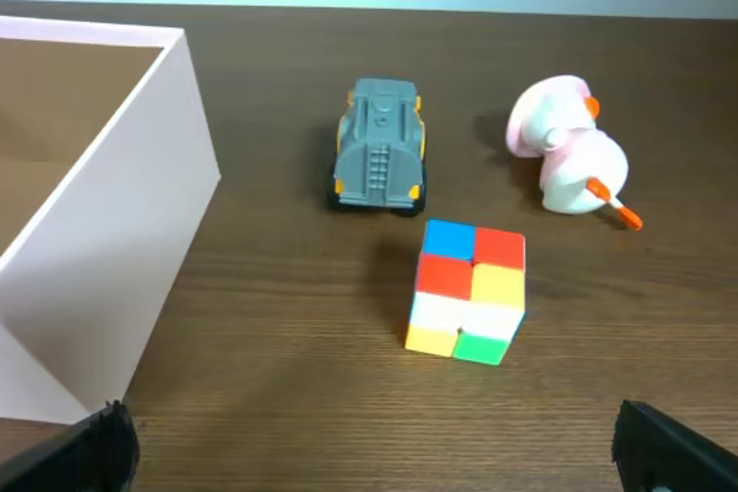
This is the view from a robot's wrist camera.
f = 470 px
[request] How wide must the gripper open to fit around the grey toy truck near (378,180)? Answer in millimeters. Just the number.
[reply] 50
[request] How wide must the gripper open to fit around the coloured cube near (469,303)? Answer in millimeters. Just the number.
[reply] 48
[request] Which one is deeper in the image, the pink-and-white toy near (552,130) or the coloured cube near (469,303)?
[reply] pink-and-white toy
